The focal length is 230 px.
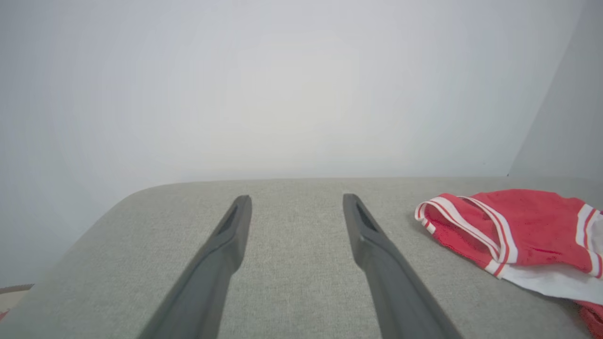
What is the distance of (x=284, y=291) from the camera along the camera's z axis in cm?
23.5

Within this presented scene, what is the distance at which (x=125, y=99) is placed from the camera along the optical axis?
0.498 m

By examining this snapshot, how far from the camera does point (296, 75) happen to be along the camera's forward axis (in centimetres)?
49.9

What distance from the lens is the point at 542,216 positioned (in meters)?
0.265

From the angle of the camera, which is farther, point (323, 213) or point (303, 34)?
point (303, 34)

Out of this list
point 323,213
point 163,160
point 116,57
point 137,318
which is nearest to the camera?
point 137,318

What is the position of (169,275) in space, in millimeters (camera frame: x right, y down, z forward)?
(-149, 127, 258)

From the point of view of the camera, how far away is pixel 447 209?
0.290 metres

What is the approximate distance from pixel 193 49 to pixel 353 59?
1.085 feet

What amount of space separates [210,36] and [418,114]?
1.655ft

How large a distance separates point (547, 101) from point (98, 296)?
103.3 centimetres

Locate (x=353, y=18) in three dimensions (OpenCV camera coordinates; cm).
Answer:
(10.7, -29.4, 45.6)

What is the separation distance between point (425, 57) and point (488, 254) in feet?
1.410

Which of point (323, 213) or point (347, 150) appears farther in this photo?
point (347, 150)

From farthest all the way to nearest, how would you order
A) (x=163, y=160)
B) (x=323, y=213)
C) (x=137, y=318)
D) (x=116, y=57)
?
1. (x=163, y=160)
2. (x=116, y=57)
3. (x=323, y=213)
4. (x=137, y=318)

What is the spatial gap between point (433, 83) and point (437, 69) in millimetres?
31

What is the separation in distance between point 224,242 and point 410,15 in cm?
57.1

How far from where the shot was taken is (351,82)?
518 mm

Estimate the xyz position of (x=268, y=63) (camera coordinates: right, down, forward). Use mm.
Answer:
(-66, -212, 481)

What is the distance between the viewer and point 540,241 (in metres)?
0.244

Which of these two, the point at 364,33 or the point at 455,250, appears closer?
the point at 455,250

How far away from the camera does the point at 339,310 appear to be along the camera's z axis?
218mm

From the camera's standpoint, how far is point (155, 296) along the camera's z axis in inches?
9.29
